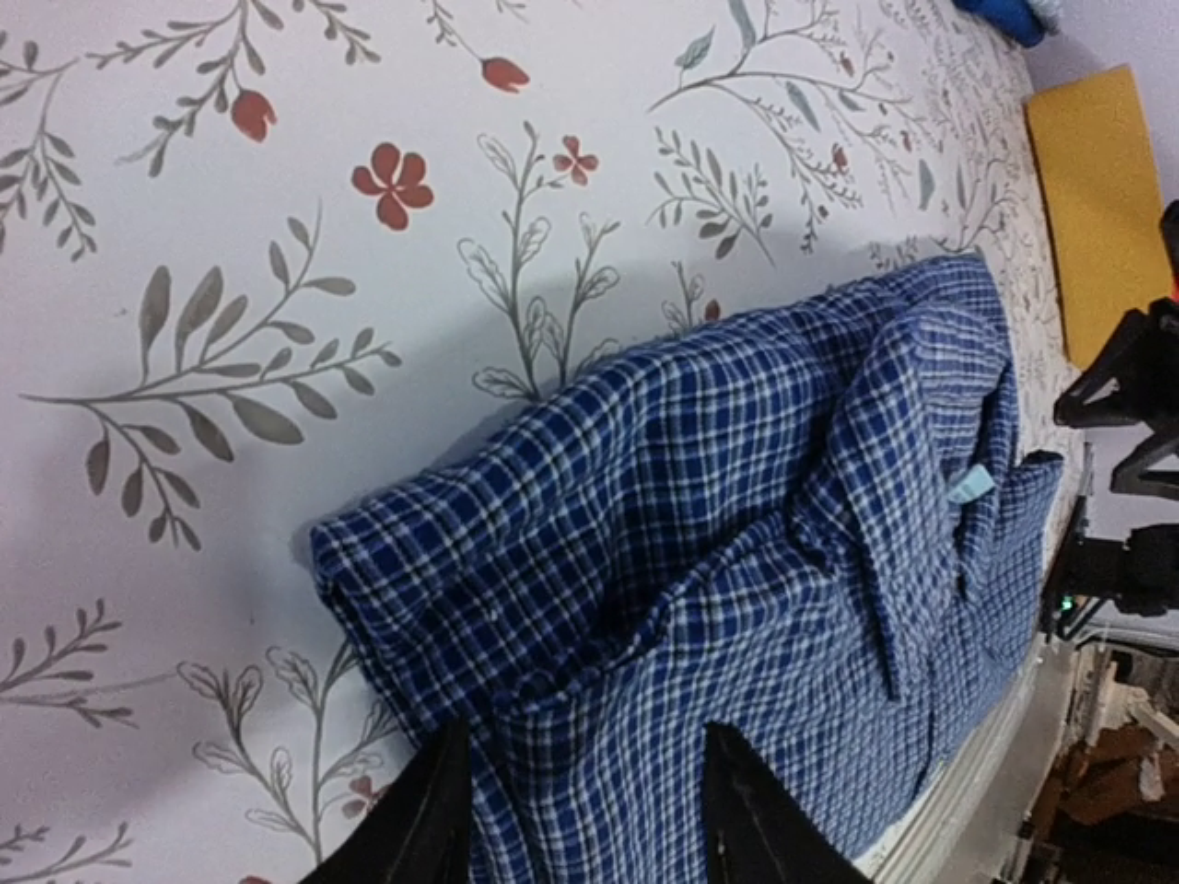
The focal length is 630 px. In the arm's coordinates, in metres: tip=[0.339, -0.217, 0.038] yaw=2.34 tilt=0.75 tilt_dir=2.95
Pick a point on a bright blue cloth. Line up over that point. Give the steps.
Bright blue cloth: pixel (719, 533)
Going straight down, the gripper lands at: (573, 742)
Offset right in the image ≈ 0.049 m
Offset up in the image ≈ 0.028 m
Image right, in the arm's axes = (cos(yaw), sin(yaw)) = (cos(2.34), sin(2.34)) = (-0.696, 0.718)
Image up, in the arm's axes = (-sin(yaw), cos(yaw)) = (-0.718, -0.696)
Move = offset right × image right + offset up × image up = 0.049 × (-0.696, 0.718) + 0.028 × (-0.718, -0.696) = (-0.054, 0.016) m
New position = tip + move = (0.339, -0.217) + (-0.054, 0.016) = (0.285, -0.201) m
Length of the move = √((-0.054)² + 0.016²) = 0.056 m
Lined up to begin with (within 0.02 m)? 0.056 ≥ 0.02, so no
